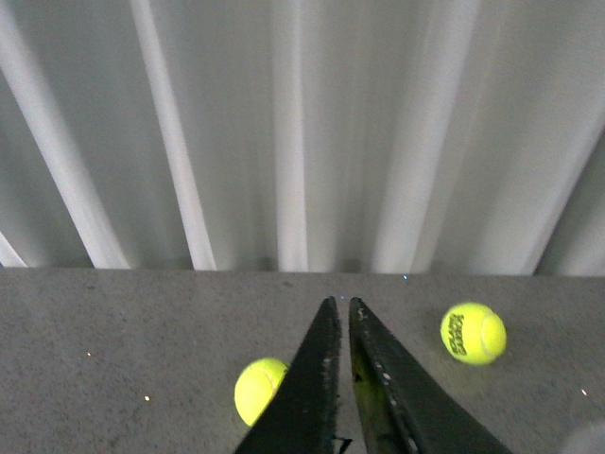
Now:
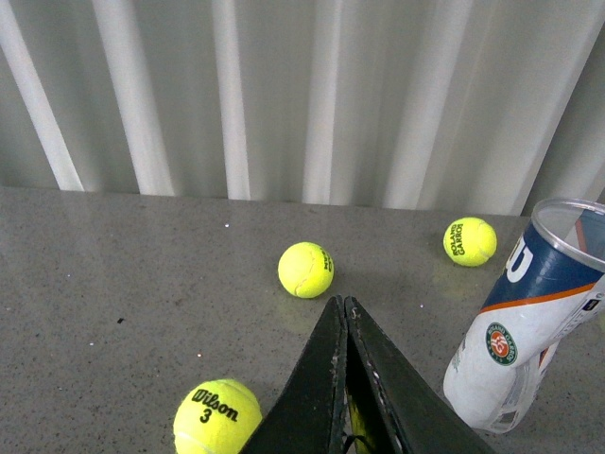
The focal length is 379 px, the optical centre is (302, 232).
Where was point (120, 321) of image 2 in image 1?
out of view
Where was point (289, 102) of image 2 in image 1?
[252, 165]
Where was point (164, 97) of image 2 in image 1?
[104, 167]
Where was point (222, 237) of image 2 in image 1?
[178, 331]
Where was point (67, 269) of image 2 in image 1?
out of view
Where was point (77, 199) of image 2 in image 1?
[16, 280]
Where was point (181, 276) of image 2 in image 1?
[123, 397]
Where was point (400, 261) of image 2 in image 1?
hidden
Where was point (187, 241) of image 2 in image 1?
[137, 339]
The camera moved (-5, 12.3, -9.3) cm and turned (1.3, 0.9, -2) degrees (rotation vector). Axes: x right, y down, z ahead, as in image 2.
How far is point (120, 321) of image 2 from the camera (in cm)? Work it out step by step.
Same point in image 1: out of view, so can't triangulate
Depth by eye ≈ 42.2 cm
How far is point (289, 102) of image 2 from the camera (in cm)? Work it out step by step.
Same point in image 1: (252, 165)
Lens distortion: small
Corrected for the turn = (252, 165) rotated by (-1.3, -0.9, 2) degrees = (248, 172)
Parallax in y = 172 − 102 = 70 px
Pixels from centre = 172 − 232 = -60 px
Depth = (focal length × move down − pixels from centre × move ahead) / parallax = (379 × 12.3 − (-60) × (-9.3)) / 70 = (4661.7 − 558) / 70 = 4103.7 / 70 = 58.6 cm
